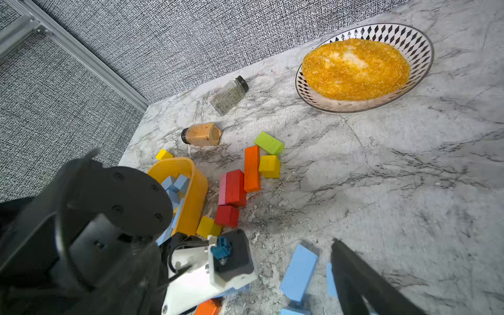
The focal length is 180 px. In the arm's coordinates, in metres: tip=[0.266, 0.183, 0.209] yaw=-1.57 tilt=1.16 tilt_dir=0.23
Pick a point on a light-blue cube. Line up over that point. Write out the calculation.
Light-blue cube: pixel (182, 180)
Going straight down, the gripper lands at: (315, 277)
Offset right in the image ≈ -0.249 m
Offset up in the image ≈ 0.176 m
Image right, in the arm's axes = (cos(yaw), sin(yaw)) = (cos(-1.57), sin(-1.57)) = (0.001, -1.000)
Image up, in the arm's axes = (-sin(yaw), cos(yaw)) = (1.000, 0.001)
Move = offset right × image right + offset up × image up = -0.249 × (0.001, -1.000) + 0.176 × (1.000, 0.001) = (0.176, 0.249) m
Target = tip + move = (0.266, 0.183) + (0.176, 0.249) = (0.442, 0.432) m
Length of the move = √(0.176² + 0.249²) = 0.305 m
Lined up to begin with (within 0.02 m)? 0.305 ≥ 0.02, so no
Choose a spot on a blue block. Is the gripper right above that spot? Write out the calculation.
Blue block: pixel (303, 261)
Going straight down, the gripper lands at: (315, 277)
Offset right in the image ≈ -0.010 m
Offset up in the image ≈ 0.016 m
Image right, in the arm's axes = (cos(yaw), sin(yaw)) = (cos(-1.57), sin(-1.57)) = (0.001, -1.000)
Image up, in the arm's axes = (-sin(yaw), cos(yaw)) = (1.000, 0.001)
Move = offset right × image right + offset up × image up = -0.010 × (0.001, -1.000) + 0.016 × (1.000, 0.001) = (0.016, 0.010) m
Target = tip + move = (0.266, 0.183) + (0.016, 0.010) = (0.282, 0.193) m
Length of the move = √(0.016² + 0.010²) = 0.019 m
Lined up (within 0.02 m)? 0.019 < 0.02, so yes
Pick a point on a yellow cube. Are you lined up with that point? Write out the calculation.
Yellow cube: pixel (270, 162)
Going straight down, the gripper lands at: (315, 277)
Offset right in the image ≈ -0.037 m
Offset up in the image ≈ 0.163 m
Image right, in the arm's axes = (cos(yaw), sin(yaw)) = (cos(-1.57), sin(-1.57)) = (0.001, -1.000)
Image up, in the arm's axes = (-sin(yaw), cos(yaw)) = (1.000, 0.001)
Move = offset right × image right + offset up × image up = -0.037 × (0.001, -1.000) + 0.163 × (1.000, 0.001) = (0.163, 0.037) m
Target = tip + move = (0.266, 0.183) + (0.163, 0.037) = (0.429, 0.220) m
Length of the move = √(0.163² + 0.037²) = 0.167 m
Lined up (within 0.02 m)? 0.167 ≥ 0.02, so no
